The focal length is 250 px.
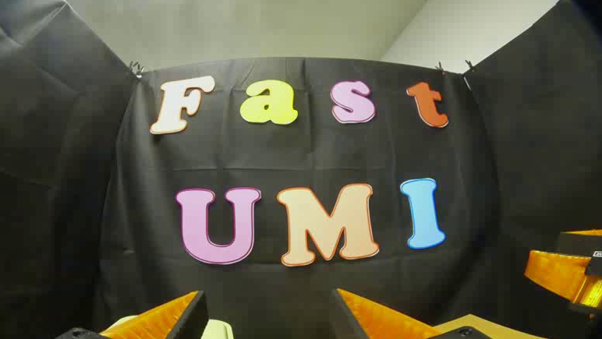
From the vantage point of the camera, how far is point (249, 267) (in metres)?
0.699

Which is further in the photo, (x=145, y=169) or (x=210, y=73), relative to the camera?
(x=210, y=73)

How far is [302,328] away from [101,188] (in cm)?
92.2

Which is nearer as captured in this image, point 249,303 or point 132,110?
point 249,303

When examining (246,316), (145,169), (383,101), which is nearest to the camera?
(246,316)

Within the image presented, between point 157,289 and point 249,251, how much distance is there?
384 millimetres

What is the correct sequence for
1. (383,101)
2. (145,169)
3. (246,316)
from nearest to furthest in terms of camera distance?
1. (246,316)
2. (145,169)
3. (383,101)

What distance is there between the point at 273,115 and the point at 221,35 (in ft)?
5.300

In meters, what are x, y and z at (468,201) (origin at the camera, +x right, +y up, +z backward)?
(0.629, -0.123, -0.759)

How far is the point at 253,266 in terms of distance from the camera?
70.1cm

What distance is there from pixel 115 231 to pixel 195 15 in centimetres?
201.6

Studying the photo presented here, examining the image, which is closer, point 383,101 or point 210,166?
point 210,166

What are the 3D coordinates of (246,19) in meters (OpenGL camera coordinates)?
(-0.416, 1.486, -1.721)

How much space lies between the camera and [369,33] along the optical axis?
1.901 metres

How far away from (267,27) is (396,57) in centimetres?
117.1

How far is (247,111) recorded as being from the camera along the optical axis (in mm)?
896

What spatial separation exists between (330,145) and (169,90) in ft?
2.387

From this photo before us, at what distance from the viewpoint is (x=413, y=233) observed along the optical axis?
2.488ft

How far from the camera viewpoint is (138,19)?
1.464 meters

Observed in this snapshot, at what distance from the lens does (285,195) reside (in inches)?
31.11

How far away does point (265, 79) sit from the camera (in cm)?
95.6

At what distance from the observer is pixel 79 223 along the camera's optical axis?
55.5cm

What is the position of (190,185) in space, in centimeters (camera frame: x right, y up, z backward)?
(-37.3, -5.8, -77.5)
